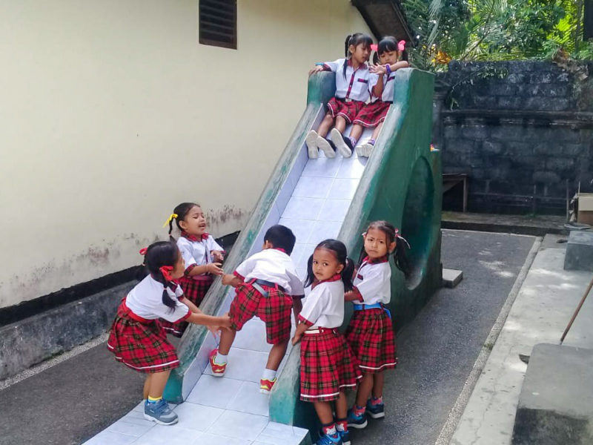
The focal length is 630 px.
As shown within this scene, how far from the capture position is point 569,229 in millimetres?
9547

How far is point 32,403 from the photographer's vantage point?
450 cm

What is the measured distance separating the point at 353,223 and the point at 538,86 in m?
7.72

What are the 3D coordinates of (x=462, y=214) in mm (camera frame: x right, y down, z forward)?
(3032, -142, 11422)

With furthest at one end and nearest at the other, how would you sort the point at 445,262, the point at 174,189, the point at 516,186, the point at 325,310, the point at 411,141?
the point at 516,186
the point at 445,262
the point at 174,189
the point at 411,141
the point at 325,310

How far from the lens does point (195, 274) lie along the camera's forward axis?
14.7 ft

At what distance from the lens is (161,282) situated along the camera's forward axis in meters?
3.76

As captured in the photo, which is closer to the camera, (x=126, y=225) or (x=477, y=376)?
(x=477, y=376)

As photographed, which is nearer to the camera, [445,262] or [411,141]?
[411,141]

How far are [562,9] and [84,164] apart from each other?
33.9ft

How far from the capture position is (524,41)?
1223cm

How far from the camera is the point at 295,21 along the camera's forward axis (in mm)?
8938

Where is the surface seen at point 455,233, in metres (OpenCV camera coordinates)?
(2.63, 0.19, 10.35)

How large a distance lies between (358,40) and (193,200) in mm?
2600

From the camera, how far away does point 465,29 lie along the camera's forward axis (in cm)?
1225

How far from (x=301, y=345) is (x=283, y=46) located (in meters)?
5.83

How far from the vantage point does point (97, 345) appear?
559 cm

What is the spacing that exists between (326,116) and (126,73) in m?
1.98

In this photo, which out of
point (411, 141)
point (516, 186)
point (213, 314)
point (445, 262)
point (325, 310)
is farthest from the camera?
point (516, 186)

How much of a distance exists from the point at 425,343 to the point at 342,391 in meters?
1.91

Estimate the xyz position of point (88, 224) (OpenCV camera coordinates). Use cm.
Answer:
(-189, 2, 570)

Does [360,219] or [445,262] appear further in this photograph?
[445,262]

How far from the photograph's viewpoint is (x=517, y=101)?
1105 cm
